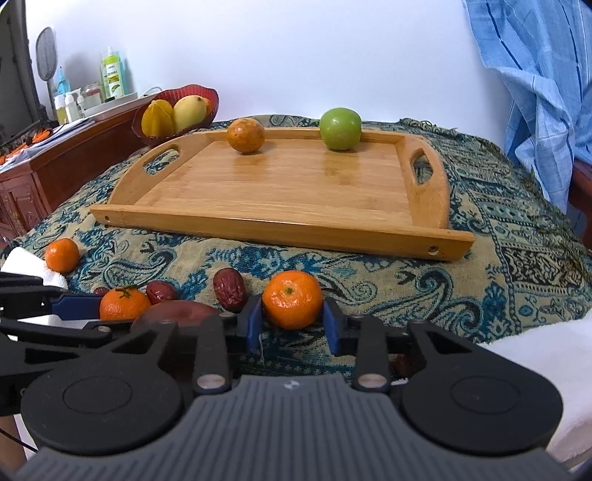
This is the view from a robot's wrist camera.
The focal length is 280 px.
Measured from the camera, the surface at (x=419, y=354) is 70 millimeters away.
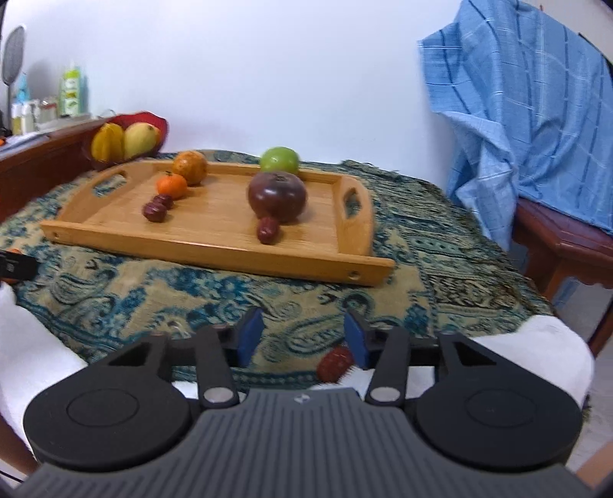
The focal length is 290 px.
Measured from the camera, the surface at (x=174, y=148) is 757 millimeters away.
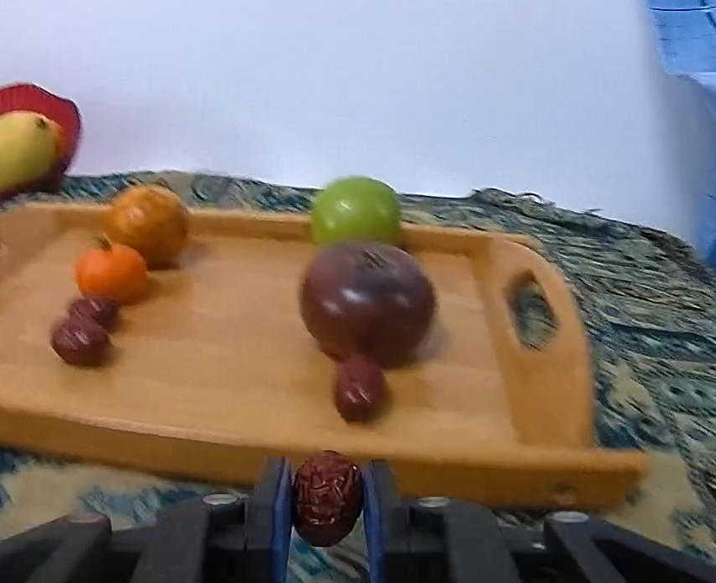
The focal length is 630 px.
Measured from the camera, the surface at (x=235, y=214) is 440 millimeters away.
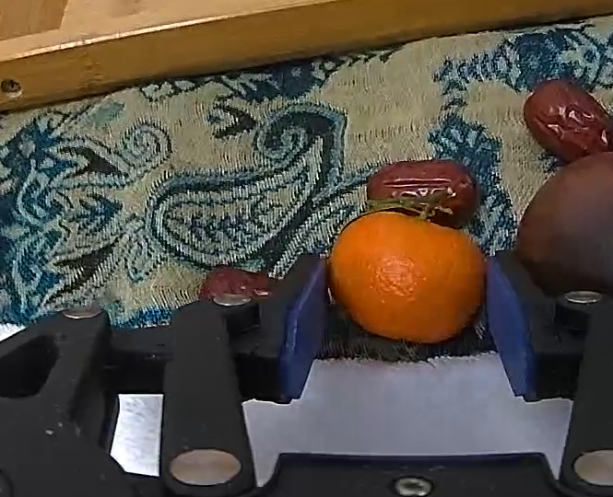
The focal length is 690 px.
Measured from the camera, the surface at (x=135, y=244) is 200 millimeters away.
